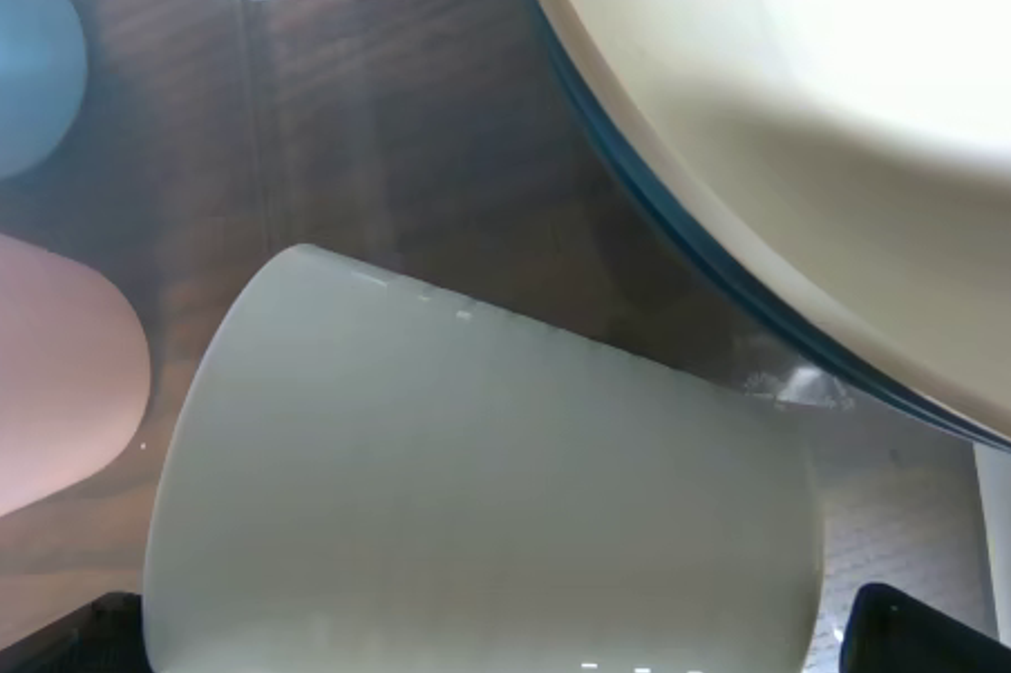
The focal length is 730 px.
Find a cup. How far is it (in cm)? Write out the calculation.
Position in the image: (484, 537)
Edges: (166, 463), (820, 552)
Apparent size = sqrt((820 - 166)^2 + (552 - 463)^2) = 660 px
Physical size ≈ 8.1 cm
Depth = focal length * physical size / apparent size = 730 * 8.1 / 660 = 9.0 cm
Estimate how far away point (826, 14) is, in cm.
14.3
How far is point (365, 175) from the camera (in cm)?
16.7
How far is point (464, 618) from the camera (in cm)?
8.3
